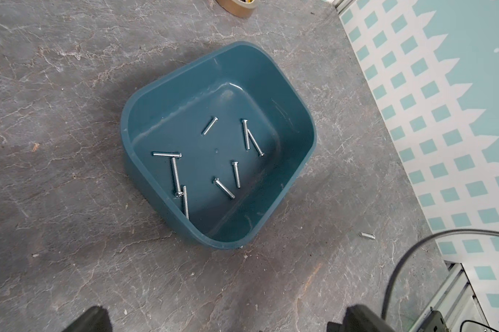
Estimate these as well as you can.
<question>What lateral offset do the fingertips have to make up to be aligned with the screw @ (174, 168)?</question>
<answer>Left 5 centimetres</answer>
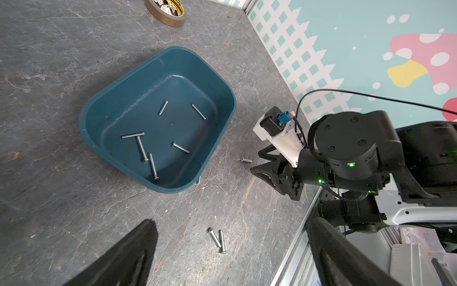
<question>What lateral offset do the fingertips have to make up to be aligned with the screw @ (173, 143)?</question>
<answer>Left 10 centimetres</answer>
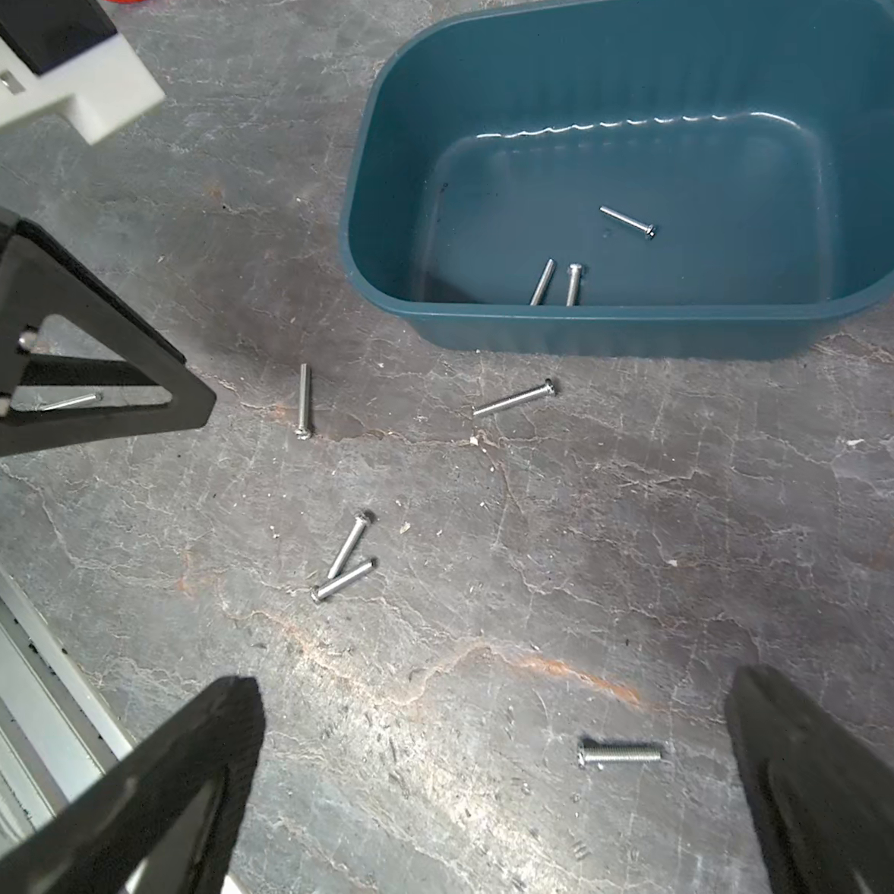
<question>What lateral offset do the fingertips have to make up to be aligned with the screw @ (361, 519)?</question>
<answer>Left 7 centimetres</answer>
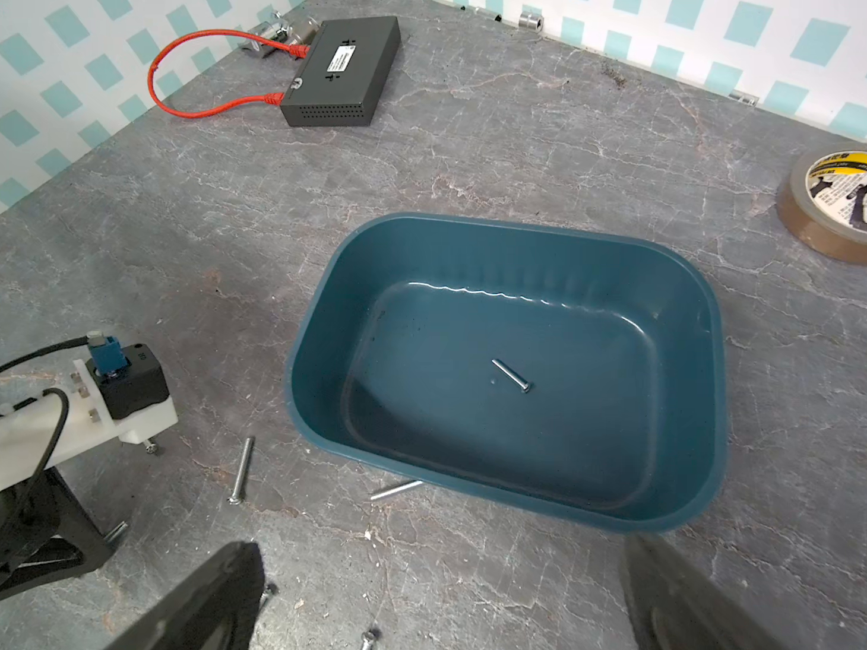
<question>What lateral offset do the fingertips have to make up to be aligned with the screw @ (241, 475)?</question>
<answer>Left 14 centimetres</answer>
